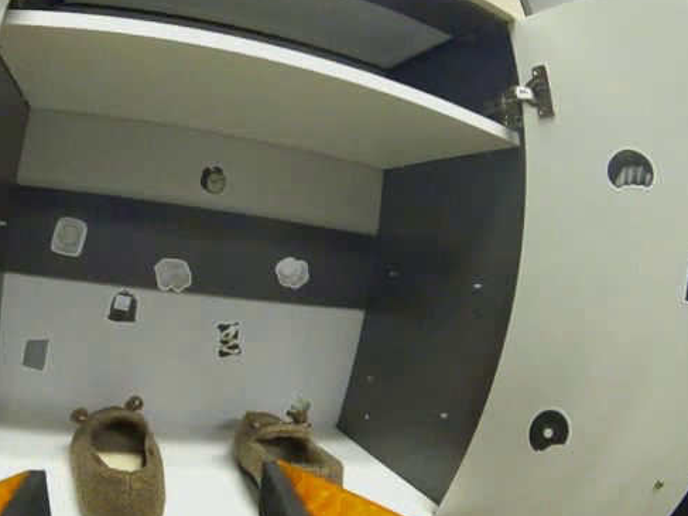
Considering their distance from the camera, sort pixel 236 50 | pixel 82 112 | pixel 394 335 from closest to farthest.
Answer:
pixel 236 50
pixel 82 112
pixel 394 335

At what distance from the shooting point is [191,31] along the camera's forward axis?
1.061 ft

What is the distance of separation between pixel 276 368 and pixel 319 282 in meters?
0.16

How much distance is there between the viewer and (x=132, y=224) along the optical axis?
54.4 centimetres

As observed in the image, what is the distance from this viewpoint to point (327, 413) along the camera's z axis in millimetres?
731

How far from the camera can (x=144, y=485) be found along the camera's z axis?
33.8 centimetres

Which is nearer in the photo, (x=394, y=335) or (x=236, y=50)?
(x=236, y=50)

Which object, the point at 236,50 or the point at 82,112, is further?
the point at 82,112

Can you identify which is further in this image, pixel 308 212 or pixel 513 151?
pixel 308 212

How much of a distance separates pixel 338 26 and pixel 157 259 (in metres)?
0.45

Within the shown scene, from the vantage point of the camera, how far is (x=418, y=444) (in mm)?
561

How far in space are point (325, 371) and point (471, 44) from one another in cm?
60.1

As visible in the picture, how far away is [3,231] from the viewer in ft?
1.41

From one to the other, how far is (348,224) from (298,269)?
11.6 centimetres

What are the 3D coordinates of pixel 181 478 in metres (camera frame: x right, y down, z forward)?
(-0.180, 0.319, 0.483)

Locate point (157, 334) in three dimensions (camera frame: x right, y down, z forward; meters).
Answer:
(-0.251, 0.121, 0.572)

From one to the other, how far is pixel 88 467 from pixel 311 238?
0.47 m

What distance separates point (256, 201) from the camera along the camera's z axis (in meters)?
0.63

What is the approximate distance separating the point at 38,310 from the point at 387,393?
1.683 feet

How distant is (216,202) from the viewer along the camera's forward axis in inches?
23.76

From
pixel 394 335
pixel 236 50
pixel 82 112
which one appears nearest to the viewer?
pixel 236 50

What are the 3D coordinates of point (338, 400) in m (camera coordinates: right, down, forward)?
(0.004, 0.269, 0.739)

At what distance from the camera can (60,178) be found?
19.21 inches
